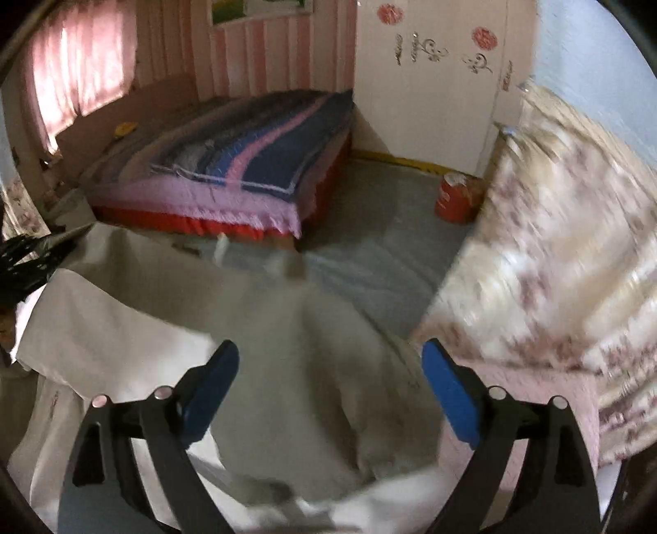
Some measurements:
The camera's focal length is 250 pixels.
depth from camera for the surface at [449, 108]
In m, please. Digits only.
Answer: 1.58
Okay, the surface at [324, 265] versus the surface at [389, 102]: which one's closer to the camera?
Answer: surface at [324, 265]
Tell me the distance from the viewpoint to the surface at [318, 117]. In m, please. Digits only.
Answer: 1.41
Guess how far the surface at [229, 99] is from the lens. In m, please. Digits only.
Answer: 2.19
